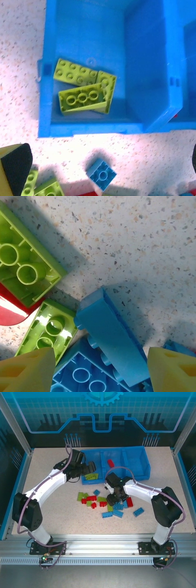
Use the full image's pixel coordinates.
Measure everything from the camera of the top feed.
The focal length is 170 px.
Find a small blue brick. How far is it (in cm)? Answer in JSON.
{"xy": [101, 174], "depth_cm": 25.4}
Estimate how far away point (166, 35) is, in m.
0.209
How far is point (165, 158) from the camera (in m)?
0.320
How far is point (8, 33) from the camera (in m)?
0.243
